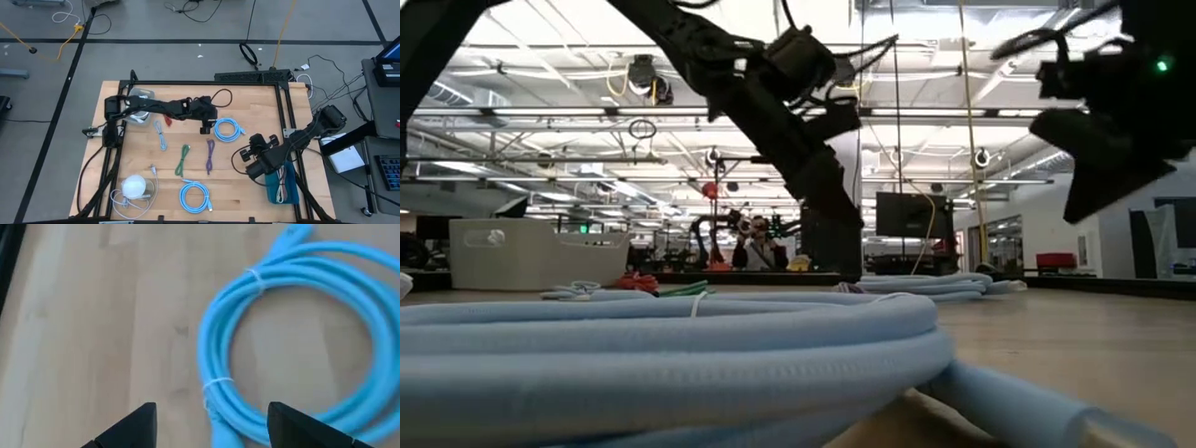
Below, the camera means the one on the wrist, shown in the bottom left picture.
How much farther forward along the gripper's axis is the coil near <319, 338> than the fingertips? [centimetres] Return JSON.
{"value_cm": 8.7}

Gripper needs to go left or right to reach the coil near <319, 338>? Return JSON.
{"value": "right"}

